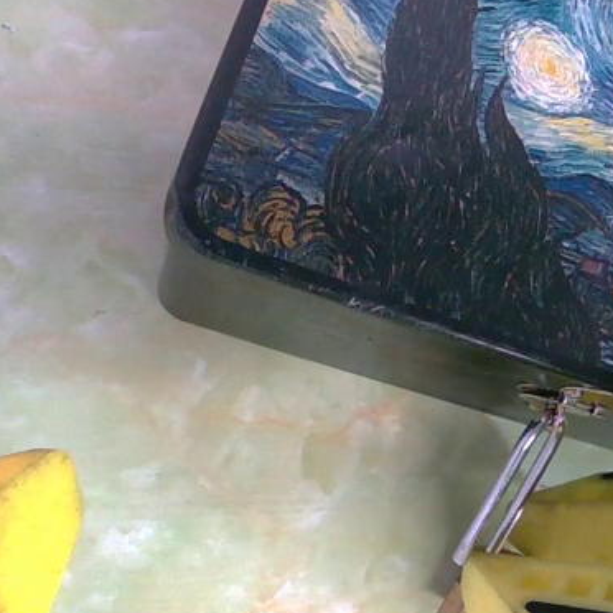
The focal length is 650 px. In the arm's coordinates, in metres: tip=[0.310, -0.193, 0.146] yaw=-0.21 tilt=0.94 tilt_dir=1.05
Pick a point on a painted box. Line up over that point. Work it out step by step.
Painted box: at (511, 139)
Where the gripper would land: (241, 467)
Gap right in the picture ≈ 0.050 m
Gap up in the picture ≈ 0.085 m
Picture right, in the arm's axes = (cos(yaw), sin(yaw)) = (cos(-0.21), sin(-0.21)) = (0.978, -0.208)
Picture up, in the arm's axes = (-sin(yaw), cos(yaw)) = (0.208, 0.978)
Move = gap right × picture right + gap up × picture up = 0.050 × (0.978, -0.208) + 0.085 × (0.208, 0.978) = (0.067, 0.073) m
New position = tip + move = (0.310, -0.193) + (0.067, 0.073) = (0.377, -0.120) m
Distance to move = √(0.067² + 0.073²) = 0.099 m
Already lined up (within 0.02 m)? 0.099 ≥ 0.02, so no
